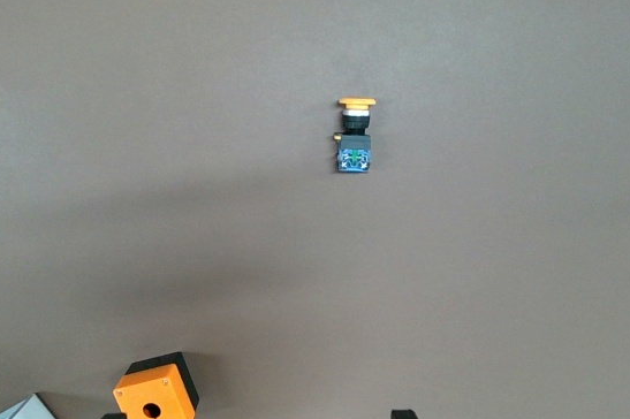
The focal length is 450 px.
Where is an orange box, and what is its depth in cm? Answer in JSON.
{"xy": [157, 396], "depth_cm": 52.5}
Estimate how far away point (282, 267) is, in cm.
54.3
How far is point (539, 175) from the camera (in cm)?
50.7
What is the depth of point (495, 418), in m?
0.60
